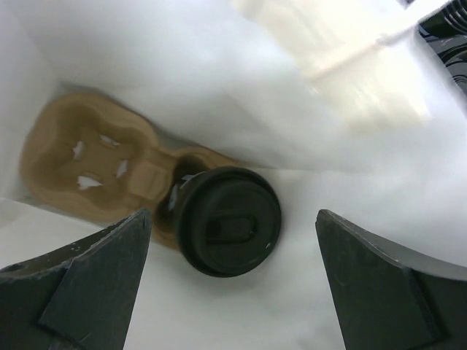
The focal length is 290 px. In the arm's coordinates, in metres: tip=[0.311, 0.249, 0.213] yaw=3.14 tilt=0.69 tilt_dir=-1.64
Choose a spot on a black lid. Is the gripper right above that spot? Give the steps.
Black lid: pixel (228, 209)
Spot straight below the gripper: (228, 186)
Gap right in the picture ≈ -0.001 m
Gap up in the picture ≈ -0.019 m
Picture right, in the arm's axes = (cos(yaw), sin(yaw)) = (cos(3.14), sin(3.14)) = (-1.000, 0.002)
Picture up, in the arm's axes = (-sin(yaw), cos(yaw)) = (-0.002, -1.000)
Move = gap right * picture right + gap up * picture up = -0.001 * (-1.000, 0.002) + (-0.019) * (-0.002, -1.000) = (0.001, 0.019) m
Goal = tip + move = (0.311, 0.249) + (0.001, 0.019) = (0.312, 0.268) m
Distance to move = sqrt(0.001^2 + 0.019^2) = 0.019 m
Lined up (within 0.02 m)? 0.019 < 0.02, so yes
